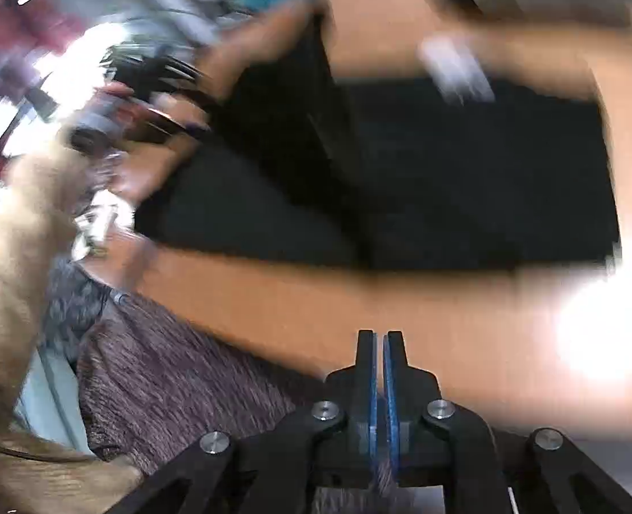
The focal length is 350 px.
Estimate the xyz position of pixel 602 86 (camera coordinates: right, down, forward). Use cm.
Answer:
(22.2, -13.8, 18.6)

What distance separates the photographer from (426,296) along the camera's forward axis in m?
0.21

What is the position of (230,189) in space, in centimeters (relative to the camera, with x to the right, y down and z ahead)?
(-9.7, -7.4, 38.3)

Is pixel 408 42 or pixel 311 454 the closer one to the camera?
pixel 311 454

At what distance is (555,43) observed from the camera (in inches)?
8.92

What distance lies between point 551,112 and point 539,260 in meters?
0.12

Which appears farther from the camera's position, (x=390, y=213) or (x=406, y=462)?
(x=390, y=213)

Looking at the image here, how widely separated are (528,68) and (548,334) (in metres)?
0.23

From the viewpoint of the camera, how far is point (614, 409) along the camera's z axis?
4.68 inches

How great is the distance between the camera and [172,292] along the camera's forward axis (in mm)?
375

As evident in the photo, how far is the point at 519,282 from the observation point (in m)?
0.18

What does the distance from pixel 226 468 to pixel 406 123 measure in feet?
0.95

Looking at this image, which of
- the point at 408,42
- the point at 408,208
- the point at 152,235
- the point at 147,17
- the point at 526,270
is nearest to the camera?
the point at 526,270

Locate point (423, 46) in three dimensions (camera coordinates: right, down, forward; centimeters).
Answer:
(11.0, -23.1, 32.3)

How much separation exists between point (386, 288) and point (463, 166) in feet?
0.34

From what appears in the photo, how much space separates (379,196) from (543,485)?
0.23 m

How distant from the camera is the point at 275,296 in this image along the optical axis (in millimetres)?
282

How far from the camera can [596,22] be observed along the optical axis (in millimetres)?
206

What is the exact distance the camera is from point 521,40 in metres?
0.25

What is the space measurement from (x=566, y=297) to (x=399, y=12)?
16.62 inches

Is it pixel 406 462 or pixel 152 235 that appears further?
pixel 152 235

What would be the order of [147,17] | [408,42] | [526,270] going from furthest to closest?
[147,17], [408,42], [526,270]

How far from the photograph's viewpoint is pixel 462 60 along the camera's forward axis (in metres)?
0.28
